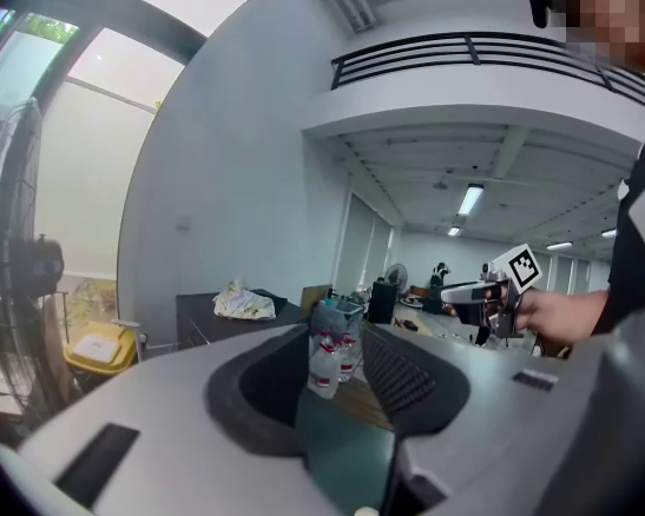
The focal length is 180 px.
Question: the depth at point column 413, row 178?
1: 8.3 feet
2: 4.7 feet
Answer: 1

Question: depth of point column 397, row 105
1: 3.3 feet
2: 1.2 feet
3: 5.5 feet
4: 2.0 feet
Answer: 1

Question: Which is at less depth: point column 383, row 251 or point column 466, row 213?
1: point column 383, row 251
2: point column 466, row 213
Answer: 2

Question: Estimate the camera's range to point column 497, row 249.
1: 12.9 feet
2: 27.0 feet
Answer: 1

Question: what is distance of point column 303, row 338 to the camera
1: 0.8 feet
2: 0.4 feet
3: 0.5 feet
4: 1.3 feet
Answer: 2

